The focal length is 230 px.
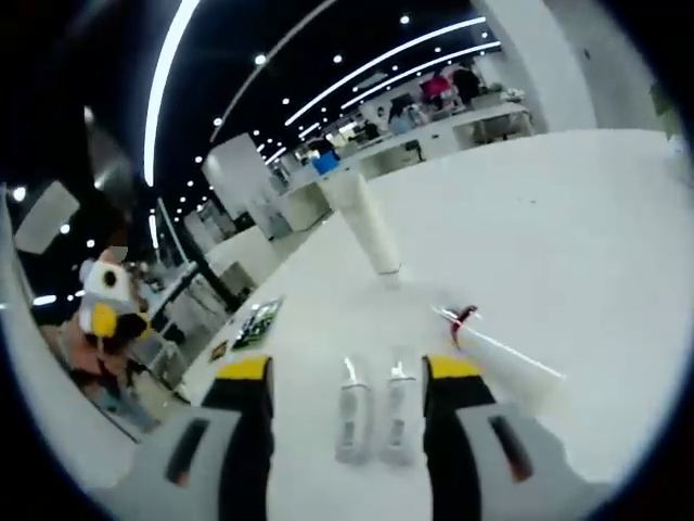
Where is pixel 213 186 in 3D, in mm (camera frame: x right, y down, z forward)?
(-3069, -1640, 4284)

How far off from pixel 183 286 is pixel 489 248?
2.595 ft

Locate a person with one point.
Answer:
[91, 355]

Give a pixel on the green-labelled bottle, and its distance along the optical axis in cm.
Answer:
[256, 321], 48.0 cm

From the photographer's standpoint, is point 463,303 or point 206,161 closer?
point 463,303

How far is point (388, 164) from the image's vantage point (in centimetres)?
302.2

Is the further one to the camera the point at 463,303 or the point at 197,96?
the point at 197,96

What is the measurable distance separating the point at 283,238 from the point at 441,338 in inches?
171.52

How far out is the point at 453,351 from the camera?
0.689 feet

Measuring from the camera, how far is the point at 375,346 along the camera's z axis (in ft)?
0.89

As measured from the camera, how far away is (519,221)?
0.30 meters

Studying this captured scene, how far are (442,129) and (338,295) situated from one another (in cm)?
212.8

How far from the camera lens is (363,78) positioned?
4.66m

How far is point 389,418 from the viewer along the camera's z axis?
165 mm

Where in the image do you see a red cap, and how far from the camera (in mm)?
[460,321], 198 mm

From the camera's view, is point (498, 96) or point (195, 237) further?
point (195, 237)

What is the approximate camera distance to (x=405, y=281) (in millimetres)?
348

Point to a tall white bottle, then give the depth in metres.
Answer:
(369, 226), 0.291 metres

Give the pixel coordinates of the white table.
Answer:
(564, 217)

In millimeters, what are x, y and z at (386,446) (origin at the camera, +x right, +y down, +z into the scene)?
(32, 159, 142)

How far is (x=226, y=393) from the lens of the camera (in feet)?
0.22

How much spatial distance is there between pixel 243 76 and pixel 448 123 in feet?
9.55
